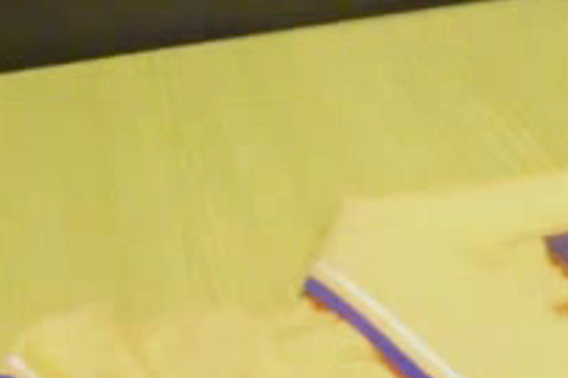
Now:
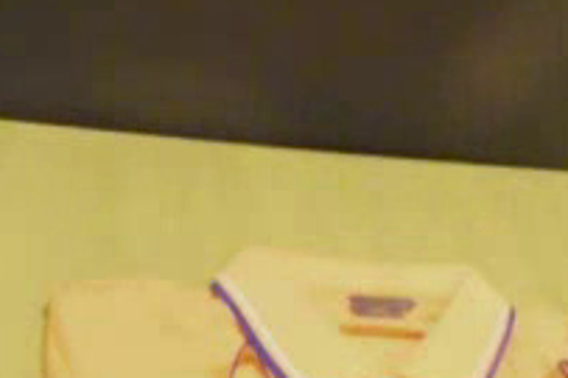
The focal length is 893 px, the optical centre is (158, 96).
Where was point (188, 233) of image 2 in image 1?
[231, 187]
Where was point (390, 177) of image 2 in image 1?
[518, 36]
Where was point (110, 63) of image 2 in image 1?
out of view
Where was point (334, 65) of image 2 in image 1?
out of view
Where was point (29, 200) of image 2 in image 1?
out of view
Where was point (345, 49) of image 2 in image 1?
out of view
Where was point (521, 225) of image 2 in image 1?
out of view
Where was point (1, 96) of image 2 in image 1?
out of view
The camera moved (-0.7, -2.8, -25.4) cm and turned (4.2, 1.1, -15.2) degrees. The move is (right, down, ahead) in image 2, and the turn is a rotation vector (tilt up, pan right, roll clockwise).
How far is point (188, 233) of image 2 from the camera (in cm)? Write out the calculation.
In image 1: (231, 187)
Lens distortion: too large to triangulate
Estimated depth ≈ 60.4 cm
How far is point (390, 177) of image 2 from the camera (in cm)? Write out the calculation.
In image 1: (518, 36)
Lens distortion: too large to triangulate
Estimated depth ≈ 70.2 cm
